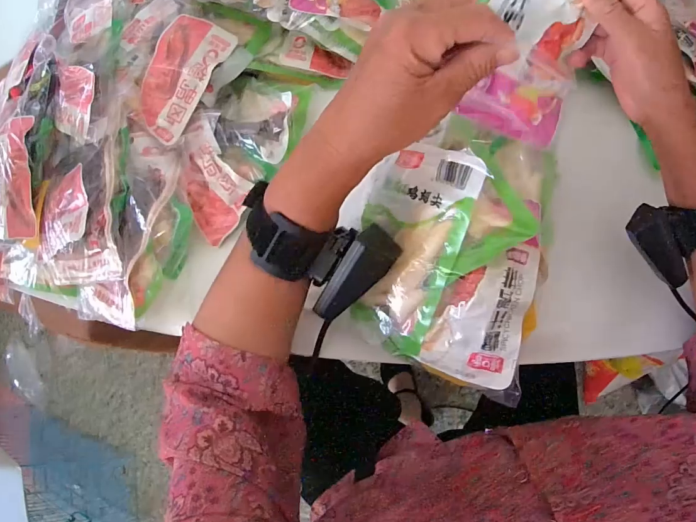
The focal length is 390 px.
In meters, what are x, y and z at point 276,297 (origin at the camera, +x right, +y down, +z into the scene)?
(-0.046, 0.024, 0.246)

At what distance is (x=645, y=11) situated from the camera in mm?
149

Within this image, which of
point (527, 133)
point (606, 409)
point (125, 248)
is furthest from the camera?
point (606, 409)

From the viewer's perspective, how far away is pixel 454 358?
9.67 inches

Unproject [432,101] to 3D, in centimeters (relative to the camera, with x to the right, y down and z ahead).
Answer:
(4.3, -8.2, 18.3)

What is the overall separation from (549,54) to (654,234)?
15.0cm

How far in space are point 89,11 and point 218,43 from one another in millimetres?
183

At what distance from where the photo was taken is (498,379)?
9.36 inches

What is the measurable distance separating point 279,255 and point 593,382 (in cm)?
92.1

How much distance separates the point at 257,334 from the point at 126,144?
0.868ft

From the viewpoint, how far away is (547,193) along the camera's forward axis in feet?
0.845

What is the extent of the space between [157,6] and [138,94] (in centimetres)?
12.0

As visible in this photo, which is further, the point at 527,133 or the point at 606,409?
the point at 606,409

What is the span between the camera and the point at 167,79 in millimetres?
327

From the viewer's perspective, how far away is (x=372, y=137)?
199 mm

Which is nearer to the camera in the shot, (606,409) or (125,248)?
(125,248)

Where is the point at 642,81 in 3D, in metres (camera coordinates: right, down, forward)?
(0.183, -0.107, 0.168)

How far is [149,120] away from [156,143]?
0.027 metres

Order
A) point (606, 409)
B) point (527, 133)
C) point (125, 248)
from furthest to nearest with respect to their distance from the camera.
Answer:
point (606, 409) → point (125, 248) → point (527, 133)

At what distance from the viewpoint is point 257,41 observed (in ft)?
1.187

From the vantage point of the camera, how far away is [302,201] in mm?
216

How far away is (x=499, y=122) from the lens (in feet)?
0.767
